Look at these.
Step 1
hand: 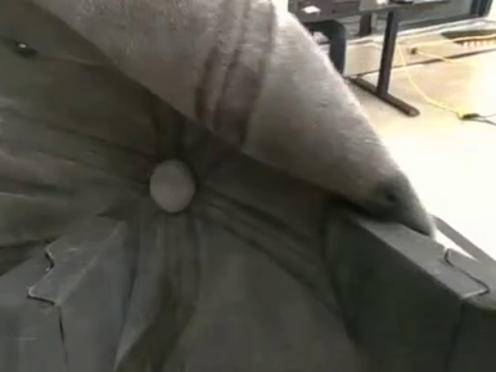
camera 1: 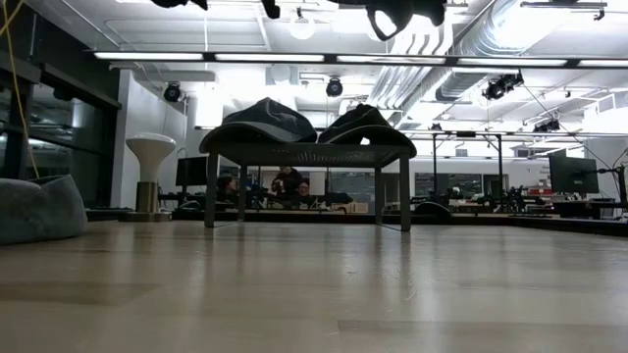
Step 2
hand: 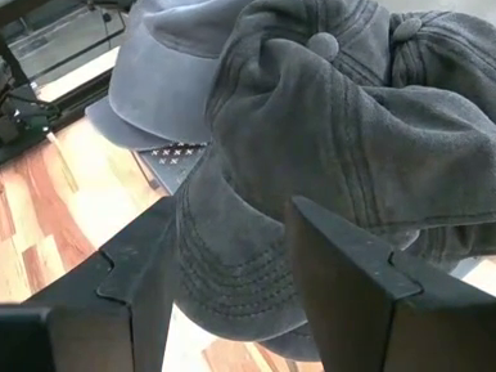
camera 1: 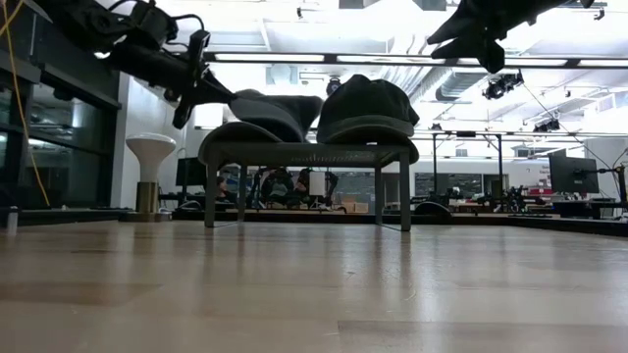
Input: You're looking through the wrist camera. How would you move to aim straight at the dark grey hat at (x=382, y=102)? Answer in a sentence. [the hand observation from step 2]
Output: That's 2.7 inches to the right and 0.3 inches up.
